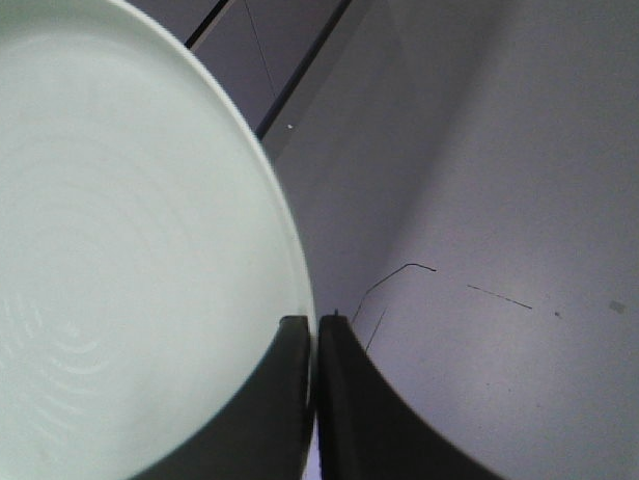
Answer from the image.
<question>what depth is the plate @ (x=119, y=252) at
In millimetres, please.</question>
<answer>Maybe 166 millimetres.</answer>
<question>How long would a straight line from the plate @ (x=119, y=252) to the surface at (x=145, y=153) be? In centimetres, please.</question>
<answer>About 3.4 centimetres, straight-line.</answer>
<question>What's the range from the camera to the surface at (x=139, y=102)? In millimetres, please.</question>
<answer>Roughly 157 millimetres from the viewpoint.</answer>
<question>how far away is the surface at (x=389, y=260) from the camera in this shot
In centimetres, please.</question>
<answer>126.8 centimetres.</answer>
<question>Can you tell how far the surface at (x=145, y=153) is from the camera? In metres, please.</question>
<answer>0.159 metres.</answer>
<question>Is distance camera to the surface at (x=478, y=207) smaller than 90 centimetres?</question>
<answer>no</answer>
